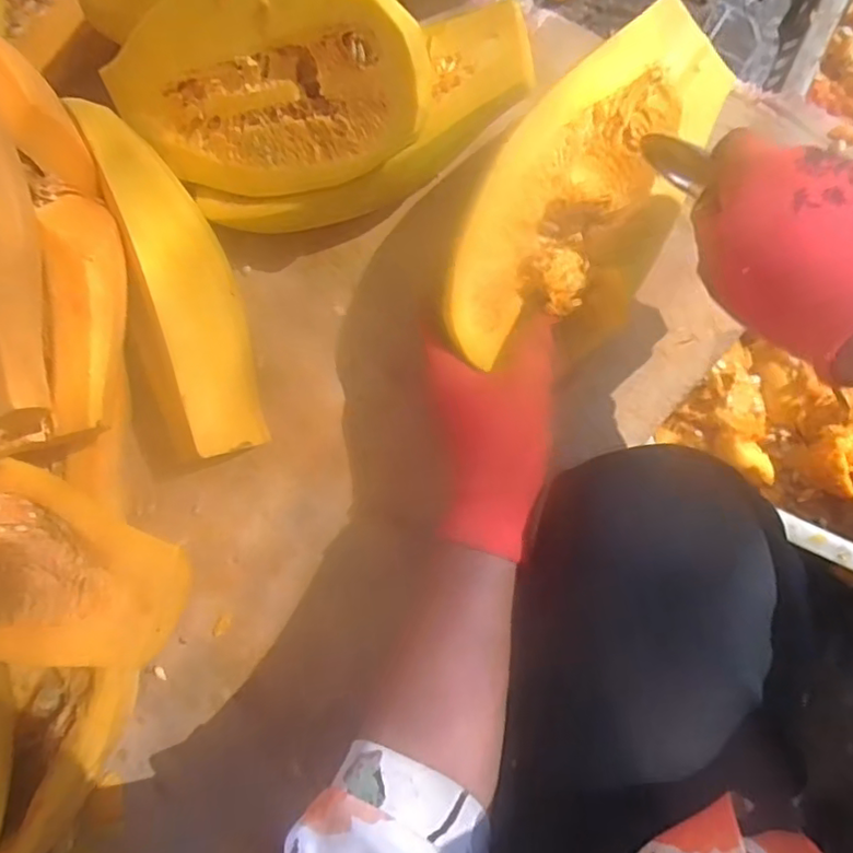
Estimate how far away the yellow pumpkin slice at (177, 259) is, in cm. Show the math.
Edge pixels: (104, 107), (204, 460)
Physical size ≈ 22.5 cm
Apparent size = √((204 − 104)² + (460 − 107)²) = 367 px
Focal length ≈ 650 px
Depth = focal length × physical size ÷ apparent size = 650 × 22.5 ÷ 367 = 39.9 cm
